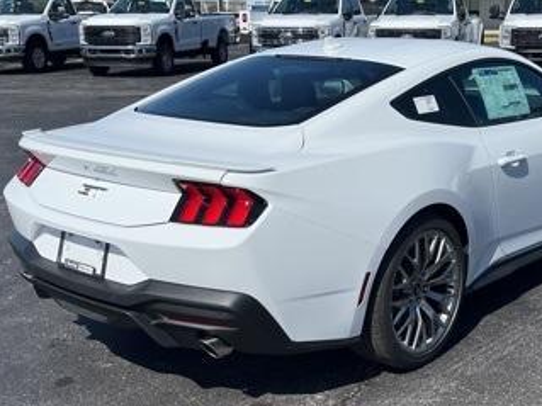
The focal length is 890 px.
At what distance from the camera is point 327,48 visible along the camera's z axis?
16.8 feet

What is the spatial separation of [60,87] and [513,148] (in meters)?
15.9

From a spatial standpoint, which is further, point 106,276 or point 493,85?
point 493,85

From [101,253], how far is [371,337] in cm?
123

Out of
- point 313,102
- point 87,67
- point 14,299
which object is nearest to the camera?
point 313,102

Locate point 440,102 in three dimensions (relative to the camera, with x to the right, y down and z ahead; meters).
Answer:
(0.86, -0.51, 4.49)

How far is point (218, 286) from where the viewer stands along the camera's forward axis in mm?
3507

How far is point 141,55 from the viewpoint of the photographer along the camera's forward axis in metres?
21.4

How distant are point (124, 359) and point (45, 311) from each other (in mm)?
931

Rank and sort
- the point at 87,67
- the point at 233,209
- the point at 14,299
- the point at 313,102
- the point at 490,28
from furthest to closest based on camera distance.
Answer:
the point at 490,28
the point at 87,67
the point at 14,299
the point at 313,102
the point at 233,209

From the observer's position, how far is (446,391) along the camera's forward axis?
403 cm

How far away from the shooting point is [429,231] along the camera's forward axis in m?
4.15

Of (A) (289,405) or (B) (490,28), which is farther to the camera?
(B) (490,28)

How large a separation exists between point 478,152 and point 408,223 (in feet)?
2.31

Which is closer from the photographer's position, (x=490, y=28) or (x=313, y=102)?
(x=313, y=102)

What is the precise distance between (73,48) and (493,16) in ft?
37.3

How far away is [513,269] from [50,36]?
807 inches

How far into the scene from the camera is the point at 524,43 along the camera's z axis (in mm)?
18045

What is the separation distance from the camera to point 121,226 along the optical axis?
372cm

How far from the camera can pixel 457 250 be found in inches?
171

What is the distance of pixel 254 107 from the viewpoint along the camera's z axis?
14.5ft

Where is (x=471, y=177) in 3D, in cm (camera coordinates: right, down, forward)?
(99, -13, 436)

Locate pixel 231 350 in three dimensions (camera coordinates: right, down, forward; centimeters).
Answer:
(-16, 60, 369)
